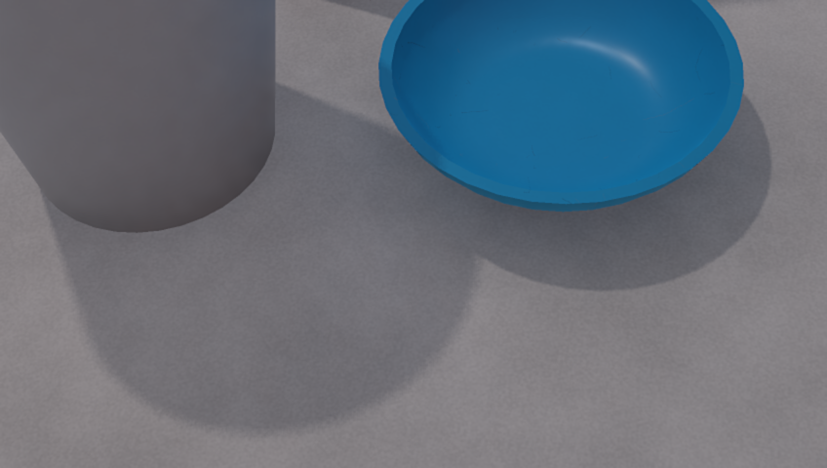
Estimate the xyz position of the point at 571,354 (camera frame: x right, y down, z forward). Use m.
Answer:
(0.033, 0.025, 0.249)

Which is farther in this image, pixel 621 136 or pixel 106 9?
pixel 621 136

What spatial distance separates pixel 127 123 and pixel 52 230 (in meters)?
0.050

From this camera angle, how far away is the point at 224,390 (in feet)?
0.811

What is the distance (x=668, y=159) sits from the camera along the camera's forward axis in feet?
0.880

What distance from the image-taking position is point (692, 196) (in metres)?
0.273

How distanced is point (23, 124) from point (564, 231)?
0.117 metres

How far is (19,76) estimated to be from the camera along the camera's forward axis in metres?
0.225

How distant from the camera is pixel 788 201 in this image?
0.271 m

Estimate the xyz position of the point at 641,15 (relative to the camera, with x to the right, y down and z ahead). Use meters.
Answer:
(0.056, -0.053, 0.294)

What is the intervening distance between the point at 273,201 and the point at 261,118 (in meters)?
0.020

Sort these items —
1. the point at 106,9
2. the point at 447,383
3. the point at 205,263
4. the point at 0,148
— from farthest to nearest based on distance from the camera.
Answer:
1. the point at 0,148
2. the point at 205,263
3. the point at 447,383
4. the point at 106,9

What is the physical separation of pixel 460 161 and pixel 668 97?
0.175 feet

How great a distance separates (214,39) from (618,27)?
111 millimetres

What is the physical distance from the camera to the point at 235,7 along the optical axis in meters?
0.232

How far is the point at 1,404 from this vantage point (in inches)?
9.74

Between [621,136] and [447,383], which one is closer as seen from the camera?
[447,383]

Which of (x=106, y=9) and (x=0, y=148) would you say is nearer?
(x=106, y=9)

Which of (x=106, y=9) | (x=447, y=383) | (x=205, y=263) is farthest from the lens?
(x=205, y=263)

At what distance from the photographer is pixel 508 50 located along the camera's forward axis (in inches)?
11.74

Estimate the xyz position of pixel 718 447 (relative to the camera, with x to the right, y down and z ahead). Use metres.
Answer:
(0.059, 0.042, 0.235)

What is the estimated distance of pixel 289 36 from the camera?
311 mm

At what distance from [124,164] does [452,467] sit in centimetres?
9.1
